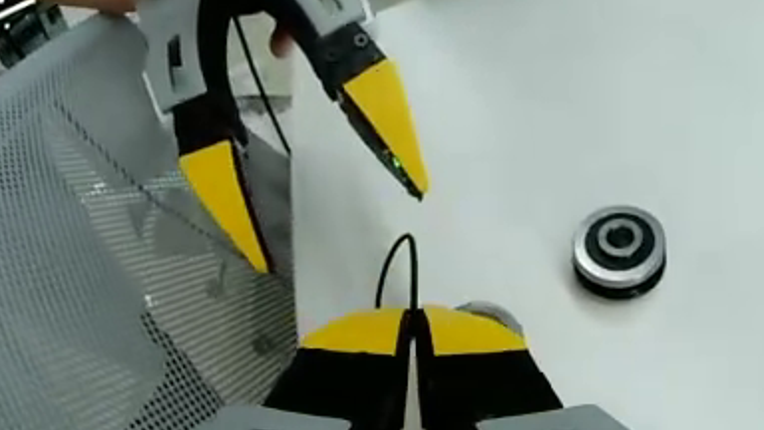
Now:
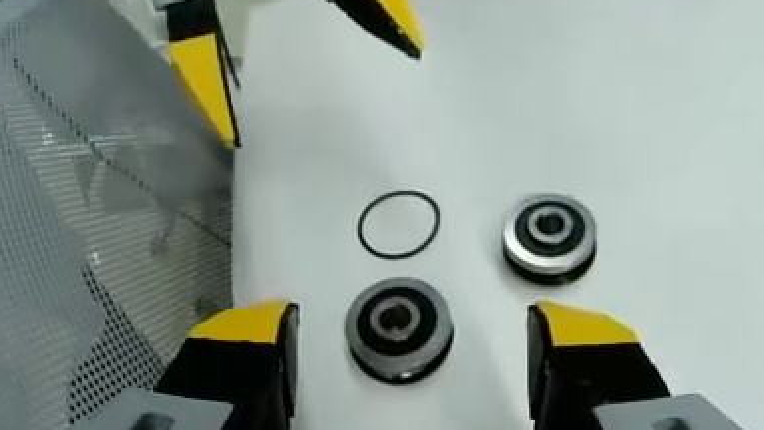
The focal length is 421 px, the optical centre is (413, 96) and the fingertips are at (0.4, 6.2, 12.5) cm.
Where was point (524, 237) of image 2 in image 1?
[594, 252]
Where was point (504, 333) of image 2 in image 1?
[577, 350]
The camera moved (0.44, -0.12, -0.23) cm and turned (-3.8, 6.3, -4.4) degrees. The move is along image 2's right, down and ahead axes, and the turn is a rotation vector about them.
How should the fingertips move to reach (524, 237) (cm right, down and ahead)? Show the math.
In image 1: (594, 252)
Lens distortion: too large to triangulate
Depth by eye ≈ 16.9 cm
Right of the camera ≈ 4.7 cm
Down from the camera ≈ 6.1 cm
From the fingertips = (right, down, depth) − fingertips = (4.7, 6.1, 16.9) − (0.4, 6.2, 12.5) = (4.3, -0.1, 4.4) cm
Would the fingertips close on that exact spot? no
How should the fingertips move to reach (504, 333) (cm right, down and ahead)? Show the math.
In image 1: (577, 350)
Lens distortion: too large to triangulate
Depth by eye ≈ 15.2 cm
Right of the camera ≈ 3.8 cm
Down from the camera ≈ 9.8 cm
From the fingertips = (right, down, depth) − fingertips = (3.8, 9.8, 15.2) − (0.4, 6.2, 12.5) = (3.4, 3.6, 2.7) cm
Would the fingertips close on that exact spot? no
